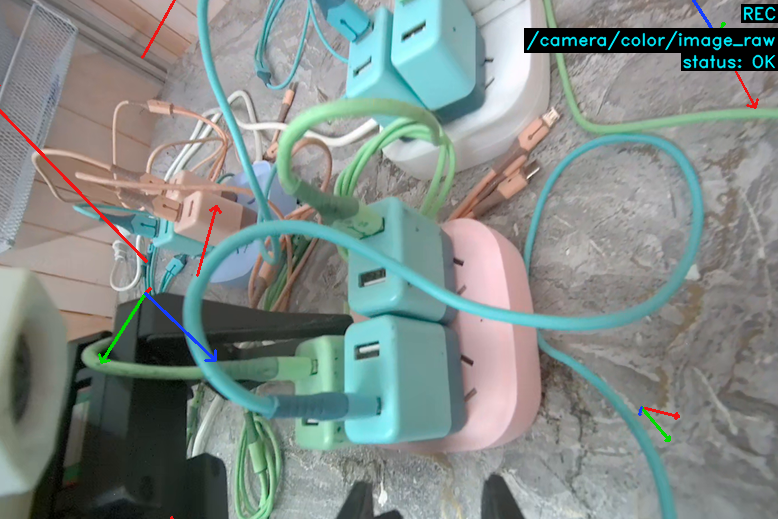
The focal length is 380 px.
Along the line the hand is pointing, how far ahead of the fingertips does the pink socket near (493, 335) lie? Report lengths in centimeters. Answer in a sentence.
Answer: The fingertips would draw even with the pink socket near (493, 335) after a forward move of 6.6 cm.
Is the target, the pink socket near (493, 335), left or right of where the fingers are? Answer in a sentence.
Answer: Relative to my fingers, the pink socket near (493, 335) is on my right.
